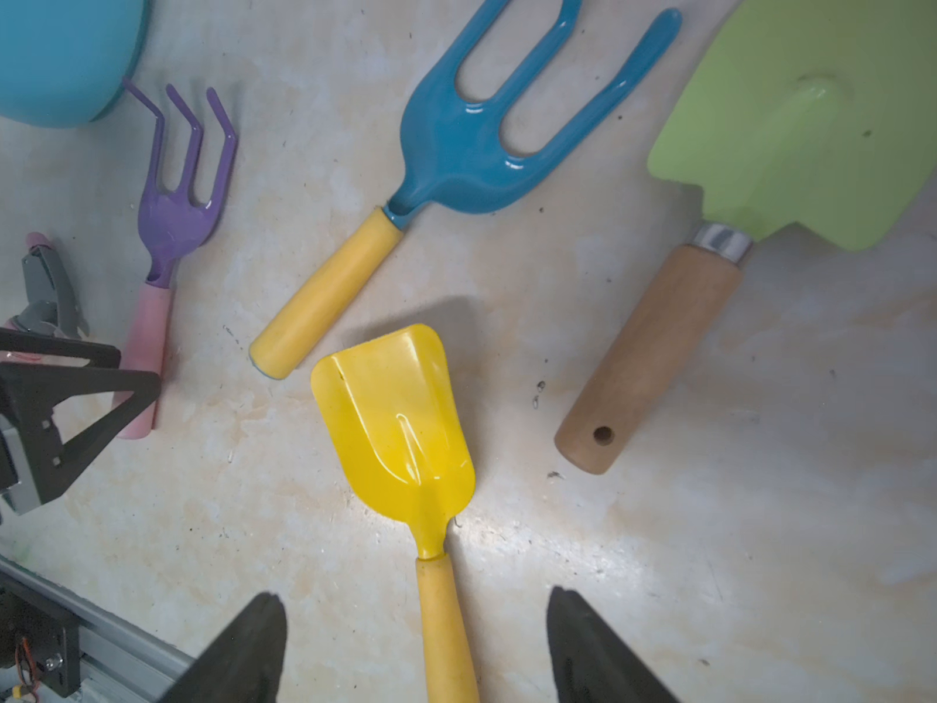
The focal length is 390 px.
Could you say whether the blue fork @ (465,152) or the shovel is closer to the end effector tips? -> the shovel
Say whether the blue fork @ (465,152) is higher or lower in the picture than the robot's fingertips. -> higher
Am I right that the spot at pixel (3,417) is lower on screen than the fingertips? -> no
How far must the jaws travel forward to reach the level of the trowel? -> around 7.8 centimeters
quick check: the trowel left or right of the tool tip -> right
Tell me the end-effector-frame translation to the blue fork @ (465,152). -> 1.9 centimeters right, 9.1 centimeters up, 12.7 centimeters forward
